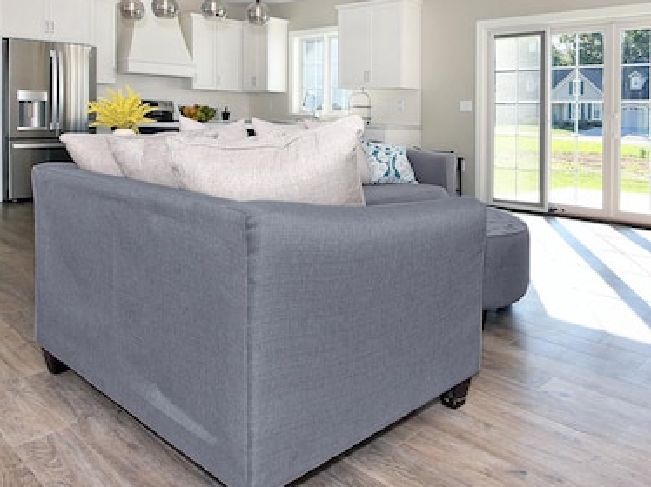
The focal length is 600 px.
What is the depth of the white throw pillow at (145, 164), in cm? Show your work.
Opposite edges: (111, 136), (182, 185)
Physical size ≈ 27.1 cm
Size in pixels = sqrt((182 - 111)^2 + (185 - 136)^2) = 86 px
Depth = focal length * physical size / size in pixels = 600 * 27.1 / 86 = 189.1 cm
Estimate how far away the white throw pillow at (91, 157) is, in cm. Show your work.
Opposite edges: (60, 136), (123, 176)
Physical size ≈ 26.4 cm
Size in pixels = sqrt((123 - 60)^2 + (176 - 136)^2) = 75 px
Depth = focal length * physical size / size in pixels = 600 * 26.4 / 75 = 211.2 cm
